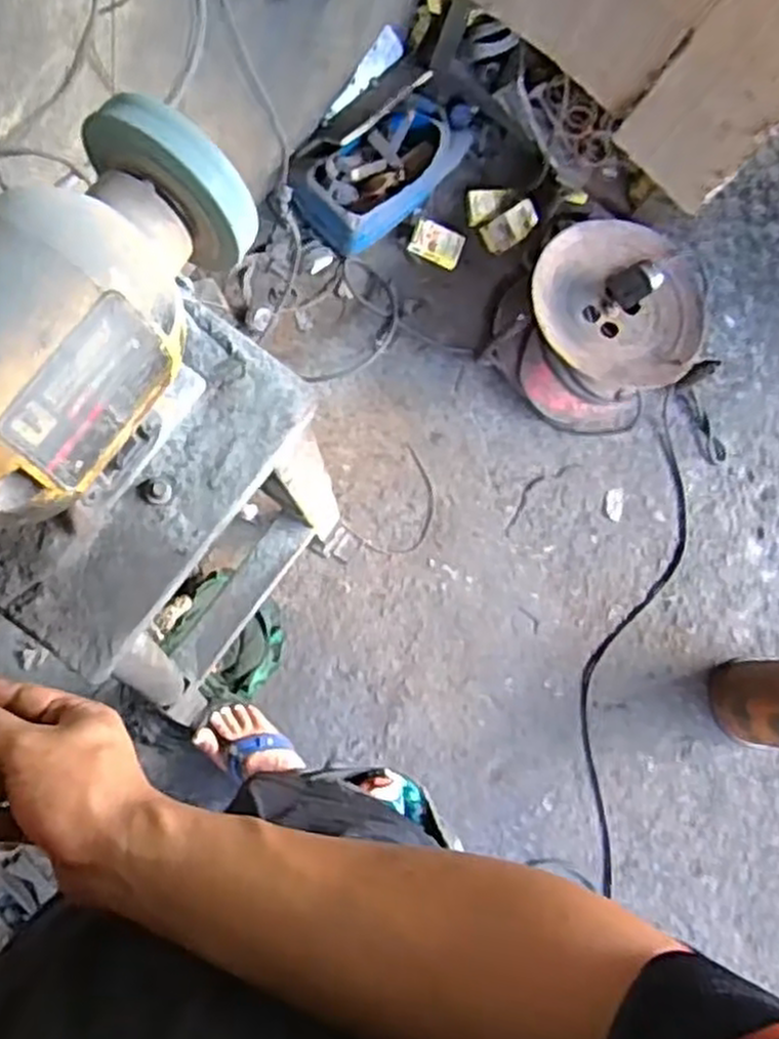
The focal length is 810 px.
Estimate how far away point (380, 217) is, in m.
1.370
